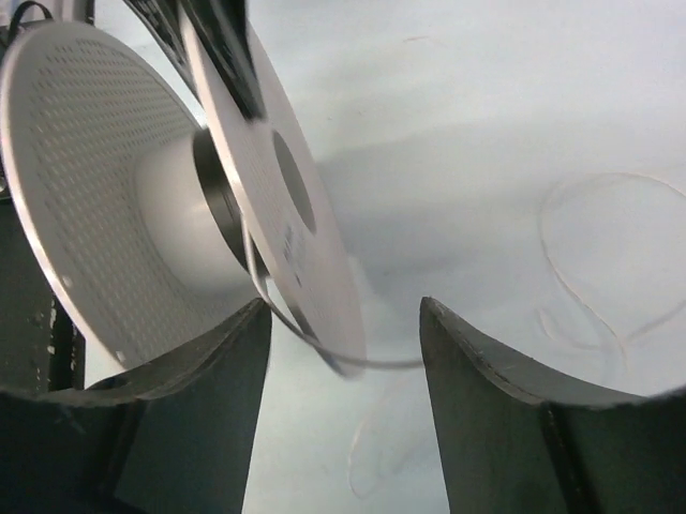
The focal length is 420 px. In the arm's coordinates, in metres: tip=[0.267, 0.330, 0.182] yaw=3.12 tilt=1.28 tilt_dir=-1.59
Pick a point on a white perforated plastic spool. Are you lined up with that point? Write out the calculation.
White perforated plastic spool: pixel (87, 107)
Where the gripper would land if lowered vertically: (345, 328)
Gap right in the picture ≈ -0.102 m
Gap up in the picture ≈ 0.076 m
Picture right, in the arm's axes = (cos(yaw), sin(yaw)) = (cos(3.12), sin(3.12)) = (-1.000, 0.022)
Picture up, in the arm's axes = (-sin(yaw), cos(yaw)) = (-0.022, -1.000)
Move = gap right * picture right + gap up * picture up = -0.102 * (-1.000, 0.022) + 0.076 * (-0.022, -1.000) = (0.100, -0.078) m
Goal = tip + move = (0.267, 0.330) + (0.100, -0.078) = (0.367, 0.252) m
Distance to move = sqrt(0.100^2 + (-0.078)^2) = 0.127 m
Lined up (within 0.02 m)? 0.127 >= 0.02, so no
